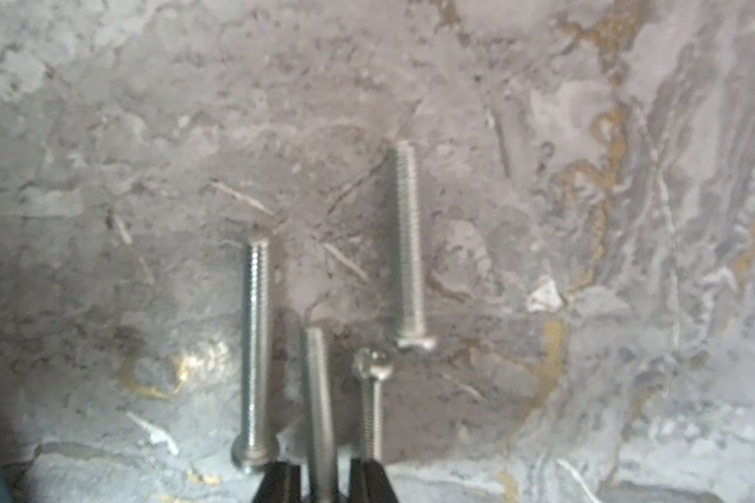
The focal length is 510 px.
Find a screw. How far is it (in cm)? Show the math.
Position in the image: (255, 447)
Opposite edges: (254, 236), (254, 470)
Apparent size = 470 - 236 = 234 px
Actual size: about 4.3 cm
Distance from the camera = focal length * actual size / apparent size = 510 * 4.3 / 234 = 9.4 cm
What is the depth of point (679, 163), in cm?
8.3
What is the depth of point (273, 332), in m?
0.096
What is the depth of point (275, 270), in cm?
9.2
